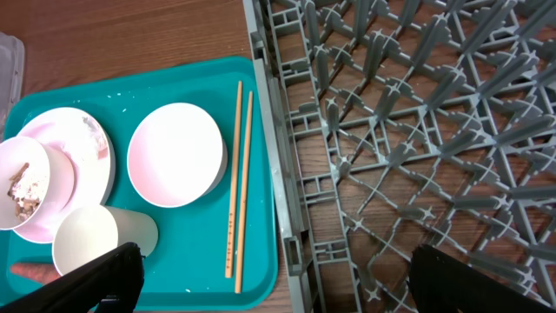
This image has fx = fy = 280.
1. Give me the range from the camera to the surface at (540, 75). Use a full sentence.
The estimated depth of the surface at (540, 75) from the camera is 27.8 cm.
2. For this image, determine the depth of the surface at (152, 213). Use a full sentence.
Along the camera's viewing axis, the surface at (152, 213) is 36.3 cm out.
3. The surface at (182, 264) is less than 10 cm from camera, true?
no
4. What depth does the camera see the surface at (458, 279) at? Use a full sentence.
From the viewpoint of this photo, the surface at (458, 279) is 7.1 cm away.
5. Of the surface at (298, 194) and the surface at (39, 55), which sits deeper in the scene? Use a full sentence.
Of the surface at (298, 194) and the surface at (39, 55), the camera is farther from the surface at (39, 55).
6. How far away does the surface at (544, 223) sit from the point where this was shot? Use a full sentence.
The camera sees the surface at (544, 223) at a depth of 26.8 cm.
